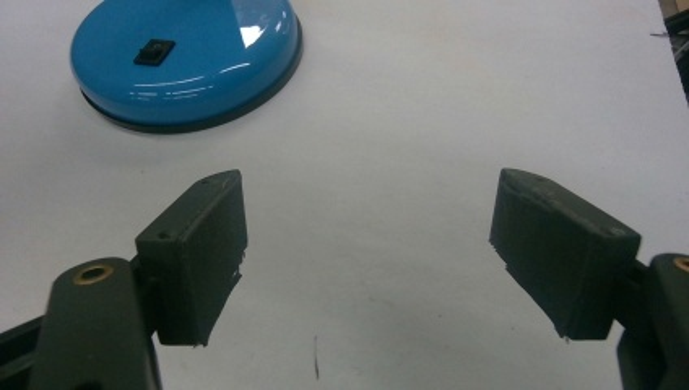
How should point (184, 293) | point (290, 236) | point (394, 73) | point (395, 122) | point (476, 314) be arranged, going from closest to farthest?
point (184, 293) → point (476, 314) → point (290, 236) → point (395, 122) → point (394, 73)

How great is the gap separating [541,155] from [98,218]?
22.9cm

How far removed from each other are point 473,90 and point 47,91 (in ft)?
0.88

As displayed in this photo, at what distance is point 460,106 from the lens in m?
0.21

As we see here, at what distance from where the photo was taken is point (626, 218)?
16.5cm

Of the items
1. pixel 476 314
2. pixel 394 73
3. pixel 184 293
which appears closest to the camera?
pixel 184 293

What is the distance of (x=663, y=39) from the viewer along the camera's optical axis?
0.23 m

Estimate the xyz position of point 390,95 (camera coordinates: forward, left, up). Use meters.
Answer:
(0.212, -0.029, 0.061)

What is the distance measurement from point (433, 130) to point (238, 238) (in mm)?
138

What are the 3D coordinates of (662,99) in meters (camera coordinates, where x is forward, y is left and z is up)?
(0.205, -0.187, 0.056)

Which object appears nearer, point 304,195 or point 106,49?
point 304,195

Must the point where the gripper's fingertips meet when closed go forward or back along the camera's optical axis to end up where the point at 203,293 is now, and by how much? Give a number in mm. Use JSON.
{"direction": "back", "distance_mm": 37}

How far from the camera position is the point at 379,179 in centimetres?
18.0

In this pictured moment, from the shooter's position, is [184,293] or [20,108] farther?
[20,108]

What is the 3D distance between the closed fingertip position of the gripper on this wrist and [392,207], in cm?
6.1

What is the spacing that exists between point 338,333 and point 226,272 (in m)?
0.07

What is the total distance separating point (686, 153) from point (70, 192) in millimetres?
322

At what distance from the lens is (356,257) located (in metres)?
0.16

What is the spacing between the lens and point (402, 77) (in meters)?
0.22

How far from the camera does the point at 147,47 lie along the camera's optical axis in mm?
201

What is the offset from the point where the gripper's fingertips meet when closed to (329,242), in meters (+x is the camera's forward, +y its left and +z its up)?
(0.050, 0.015, -0.013)

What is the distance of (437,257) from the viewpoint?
0.515 feet

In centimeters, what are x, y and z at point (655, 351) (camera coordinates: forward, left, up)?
(6.2, -5.6, -2.8)

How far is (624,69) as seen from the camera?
22.0cm

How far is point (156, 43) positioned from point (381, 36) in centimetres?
14.2

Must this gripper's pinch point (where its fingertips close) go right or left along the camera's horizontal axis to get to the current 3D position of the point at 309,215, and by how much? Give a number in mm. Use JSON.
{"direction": "left", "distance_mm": 25}

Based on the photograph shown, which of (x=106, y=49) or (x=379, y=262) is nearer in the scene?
(x=379, y=262)
